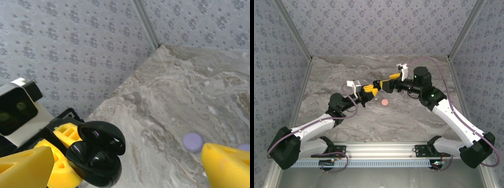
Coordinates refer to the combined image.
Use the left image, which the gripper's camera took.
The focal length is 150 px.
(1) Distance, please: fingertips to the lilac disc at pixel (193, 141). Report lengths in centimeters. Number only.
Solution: 35.2
